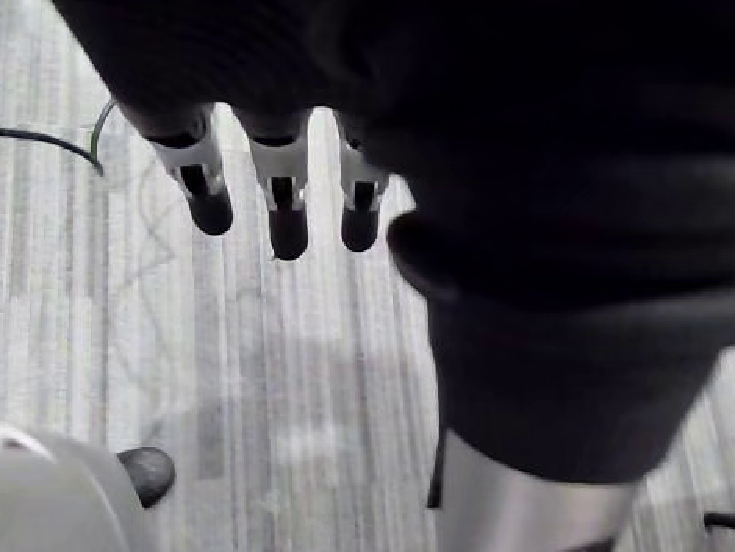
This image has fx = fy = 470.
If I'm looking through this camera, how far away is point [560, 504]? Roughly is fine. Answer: From where the picture was taken, point [560, 504] is about 3 inches away.
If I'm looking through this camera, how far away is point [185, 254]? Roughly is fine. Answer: From where the picture was taken, point [185, 254] is about 22 inches away.
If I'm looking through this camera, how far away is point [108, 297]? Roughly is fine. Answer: From where the picture was taken, point [108, 297] is about 21 inches away.
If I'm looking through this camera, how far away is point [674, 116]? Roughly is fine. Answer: From where the picture was taken, point [674, 116] is about 2 inches away.
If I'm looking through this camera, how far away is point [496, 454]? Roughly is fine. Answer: From where the picture was taken, point [496, 454] is about 3 inches away.
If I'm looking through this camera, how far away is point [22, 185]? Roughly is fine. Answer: From where the picture was taken, point [22, 185] is about 20 inches away.
